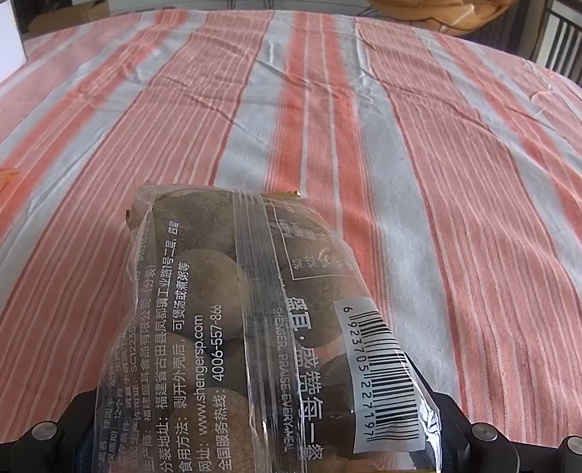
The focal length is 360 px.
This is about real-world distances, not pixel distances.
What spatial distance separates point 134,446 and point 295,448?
0.03 metres

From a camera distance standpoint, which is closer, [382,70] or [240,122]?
[240,122]

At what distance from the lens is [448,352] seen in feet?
0.41

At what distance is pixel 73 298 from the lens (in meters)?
0.13

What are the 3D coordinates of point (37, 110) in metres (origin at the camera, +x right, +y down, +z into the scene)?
(-0.216, -0.114, 0.242)

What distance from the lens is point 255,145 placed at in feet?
0.66

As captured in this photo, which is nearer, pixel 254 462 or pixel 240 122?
pixel 254 462

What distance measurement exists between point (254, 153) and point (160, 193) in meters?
0.09

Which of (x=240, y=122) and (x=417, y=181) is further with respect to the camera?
(x=240, y=122)

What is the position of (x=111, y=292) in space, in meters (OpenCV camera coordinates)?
(-0.073, 0.022, 0.132)

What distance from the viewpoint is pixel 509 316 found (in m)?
0.14

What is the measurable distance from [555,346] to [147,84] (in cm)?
32.2

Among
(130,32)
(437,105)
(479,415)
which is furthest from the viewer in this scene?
(130,32)

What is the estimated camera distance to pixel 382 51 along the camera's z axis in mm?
336

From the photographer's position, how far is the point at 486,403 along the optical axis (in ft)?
0.36

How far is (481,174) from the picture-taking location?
0.20 m

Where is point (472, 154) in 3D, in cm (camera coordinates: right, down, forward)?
(12.2, -5.6, 21.6)

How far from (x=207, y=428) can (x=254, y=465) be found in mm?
12

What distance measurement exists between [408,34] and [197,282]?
1.482ft

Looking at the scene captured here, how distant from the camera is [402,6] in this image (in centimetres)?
138.6

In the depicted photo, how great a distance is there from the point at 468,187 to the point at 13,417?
24.9 centimetres

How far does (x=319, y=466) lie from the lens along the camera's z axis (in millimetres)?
59

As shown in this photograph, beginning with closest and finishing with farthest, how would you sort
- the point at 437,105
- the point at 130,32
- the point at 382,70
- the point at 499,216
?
the point at 499,216, the point at 437,105, the point at 382,70, the point at 130,32
